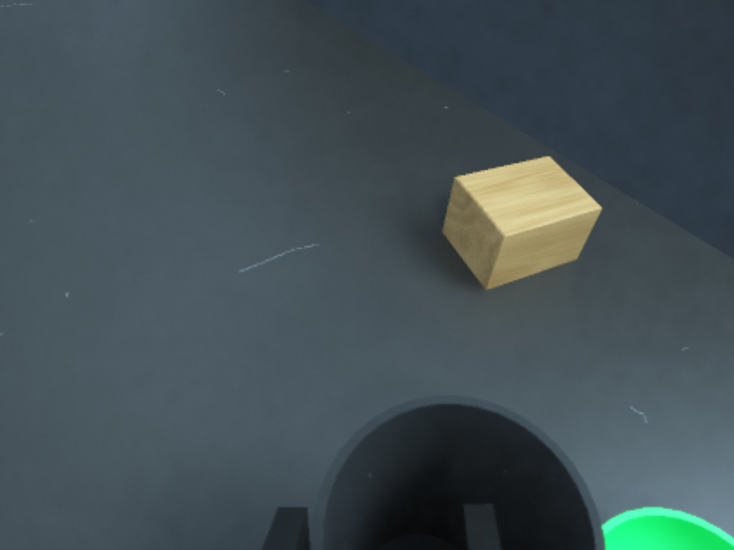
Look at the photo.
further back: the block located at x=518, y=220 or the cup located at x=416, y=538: the block
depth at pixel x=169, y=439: 10.1 inches
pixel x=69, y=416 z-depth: 10.3 inches
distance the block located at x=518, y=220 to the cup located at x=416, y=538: 6.8 inches
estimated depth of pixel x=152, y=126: 16.2 inches
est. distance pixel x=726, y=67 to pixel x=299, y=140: 15.7 inches
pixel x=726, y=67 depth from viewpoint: 18.6 inches
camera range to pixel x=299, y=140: 16.4 inches
